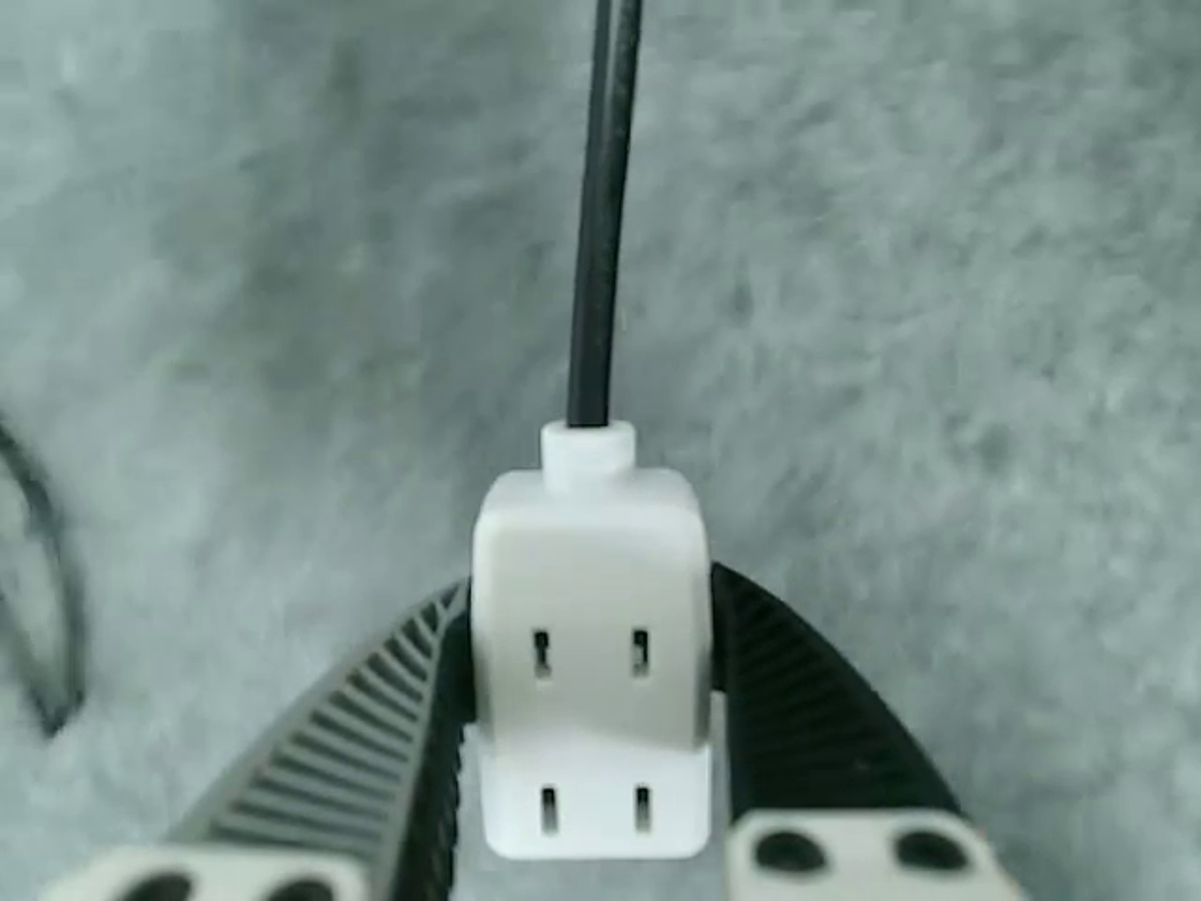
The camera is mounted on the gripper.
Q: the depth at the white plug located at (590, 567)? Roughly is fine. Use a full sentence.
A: From the lens, the white plug located at (590, 567) is about 0.11m away.
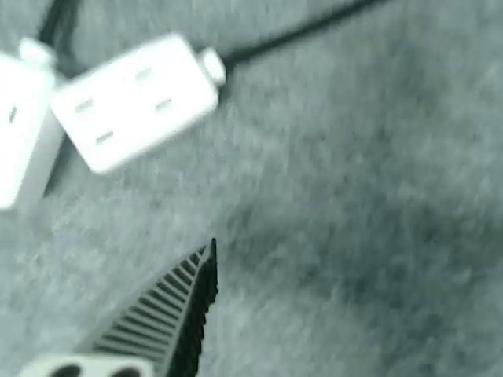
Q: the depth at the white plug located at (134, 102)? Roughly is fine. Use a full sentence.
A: From the lens, the white plug located at (134, 102) is about 0.12m away.
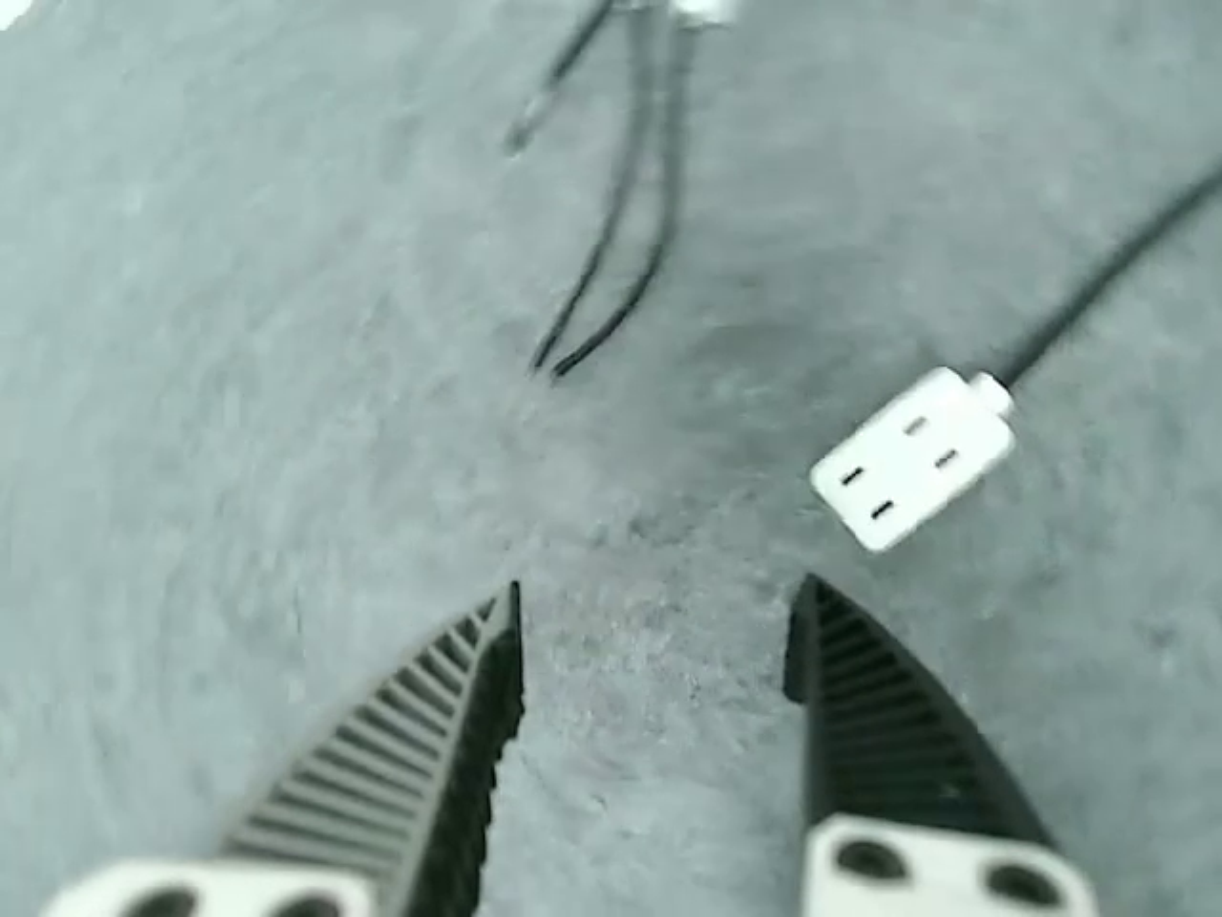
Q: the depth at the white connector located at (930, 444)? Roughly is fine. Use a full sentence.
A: From the lens, the white connector located at (930, 444) is about 0.25m away.
